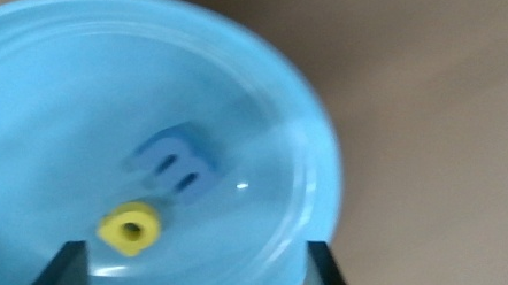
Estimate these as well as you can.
| Wrist-cam up/down from the gripper axis toward the blue plate at <4, 141> | Up. |
| the blue plate at <4, 141> ahead of fingertips along the approach axis | 1 in. |
| the blue plate at <4, 141> lateral position vs fingertips | Left 3 in. |
